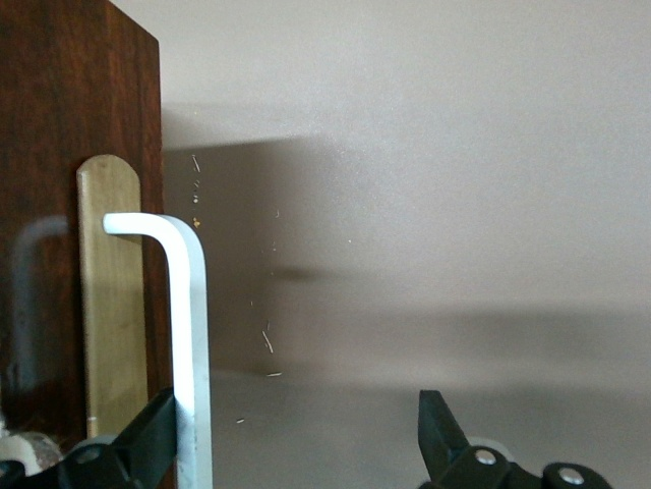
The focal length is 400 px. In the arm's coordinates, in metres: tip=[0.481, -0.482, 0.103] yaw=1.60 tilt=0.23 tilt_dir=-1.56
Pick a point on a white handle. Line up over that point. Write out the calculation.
White handle: at (179, 241)
Where the gripper would land: (351, 325)
Gap right in the picture: about -0.033 m
Gap up in the picture: about 0.067 m
Picture right, in the arm's axes = (cos(yaw), sin(yaw)) = (cos(1.60), sin(1.60)) = (-0.029, 1.000)
Picture up, in the arm's axes = (-sin(yaw), cos(yaw)) = (-1.000, -0.029)
Move = gap right * picture right + gap up * picture up = -0.033 * (-0.029, 1.000) + 0.067 * (-1.000, -0.029) = (-0.066, -0.035) m
Goal = tip + move = (0.481, -0.482) + (-0.066, -0.035) = (0.415, -0.517) m
Distance to move = sqrt((-0.066)^2 + (-0.035)^2) = 0.075 m
Lined up already (within 0.02 m)? 0.075 >= 0.02, so no
